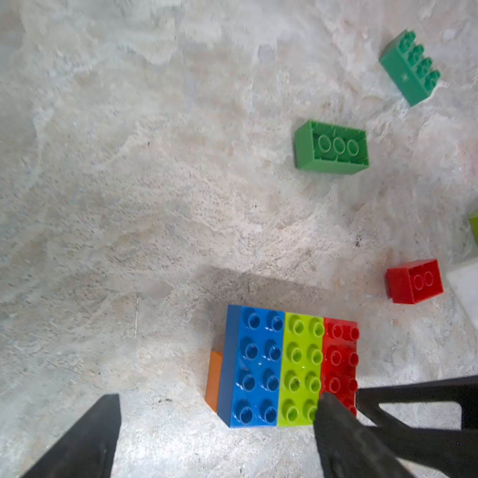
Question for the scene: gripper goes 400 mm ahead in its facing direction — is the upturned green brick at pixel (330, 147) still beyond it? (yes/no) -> no
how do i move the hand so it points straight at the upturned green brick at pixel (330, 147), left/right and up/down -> 93 mm to the right and 59 mm up
